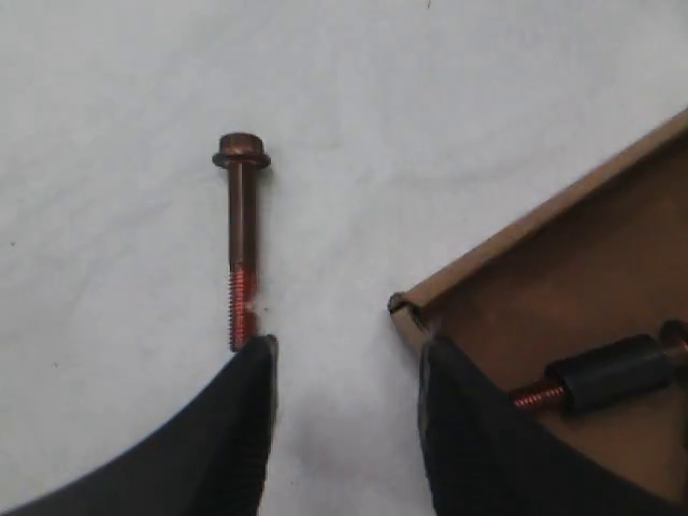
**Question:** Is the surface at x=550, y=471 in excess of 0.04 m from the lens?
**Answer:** Yes

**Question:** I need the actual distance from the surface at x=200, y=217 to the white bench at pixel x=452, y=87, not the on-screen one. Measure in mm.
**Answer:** 111 mm

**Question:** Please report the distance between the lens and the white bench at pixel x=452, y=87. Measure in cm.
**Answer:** 20.8 cm

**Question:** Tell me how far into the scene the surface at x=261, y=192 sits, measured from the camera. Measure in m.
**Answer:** 0.198 m

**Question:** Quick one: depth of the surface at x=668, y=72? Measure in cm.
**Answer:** 21.0 cm

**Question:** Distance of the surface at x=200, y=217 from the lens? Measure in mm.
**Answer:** 196 mm

